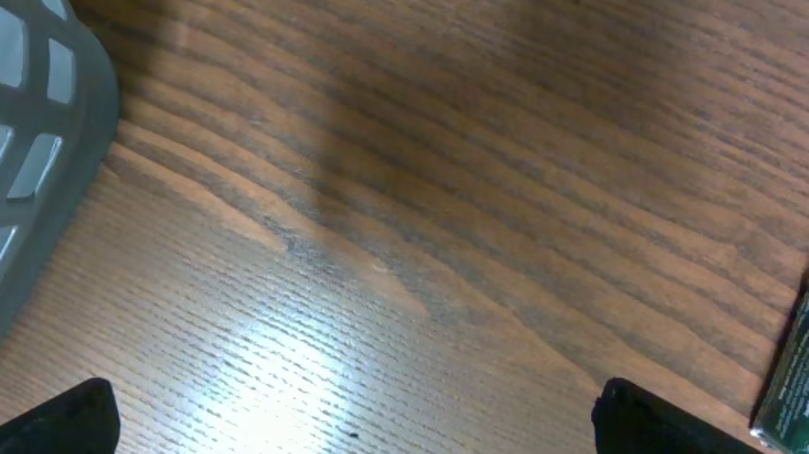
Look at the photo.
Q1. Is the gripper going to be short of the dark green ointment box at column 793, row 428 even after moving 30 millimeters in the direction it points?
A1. Yep

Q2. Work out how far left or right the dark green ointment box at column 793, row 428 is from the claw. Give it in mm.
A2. Right by 154 millimeters

